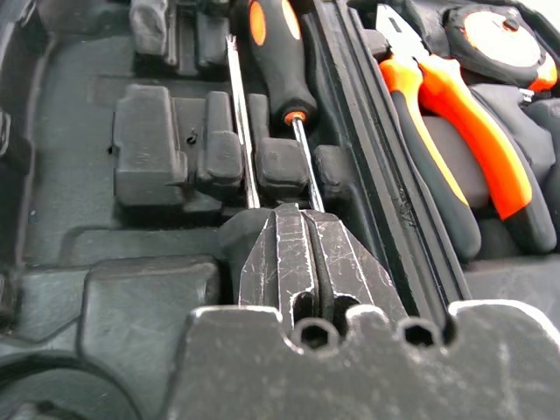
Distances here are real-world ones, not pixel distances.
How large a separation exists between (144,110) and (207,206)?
41 mm

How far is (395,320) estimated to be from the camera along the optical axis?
0.061 meters

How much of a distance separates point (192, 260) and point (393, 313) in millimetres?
62

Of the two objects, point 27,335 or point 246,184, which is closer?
point 27,335

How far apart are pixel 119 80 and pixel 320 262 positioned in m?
0.130

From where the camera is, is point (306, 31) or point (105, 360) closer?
point (105, 360)

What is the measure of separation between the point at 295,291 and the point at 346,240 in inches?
0.83

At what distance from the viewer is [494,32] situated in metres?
0.191

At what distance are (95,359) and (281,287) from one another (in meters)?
0.053

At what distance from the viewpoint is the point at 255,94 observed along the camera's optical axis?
150mm

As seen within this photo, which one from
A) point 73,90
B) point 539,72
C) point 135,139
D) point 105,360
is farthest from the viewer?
point 539,72

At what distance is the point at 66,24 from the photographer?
159mm

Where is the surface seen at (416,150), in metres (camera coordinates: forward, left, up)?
(0.135, -0.054, 0.022)

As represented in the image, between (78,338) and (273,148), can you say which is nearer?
(78,338)

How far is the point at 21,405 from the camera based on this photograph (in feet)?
0.268

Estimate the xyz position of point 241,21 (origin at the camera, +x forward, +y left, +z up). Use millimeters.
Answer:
(173, 18, 93)

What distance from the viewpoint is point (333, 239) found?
0.260ft

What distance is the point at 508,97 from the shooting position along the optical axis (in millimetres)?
168

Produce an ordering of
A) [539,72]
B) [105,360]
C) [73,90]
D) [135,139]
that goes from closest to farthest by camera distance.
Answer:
1. [105,360]
2. [135,139]
3. [73,90]
4. [539,72]

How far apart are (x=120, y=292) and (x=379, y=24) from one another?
0.179m

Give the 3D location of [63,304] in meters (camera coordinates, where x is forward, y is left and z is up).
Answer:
(0.095, 0.059, -0.027)

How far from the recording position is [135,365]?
84 mm

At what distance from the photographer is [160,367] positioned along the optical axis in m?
0.085
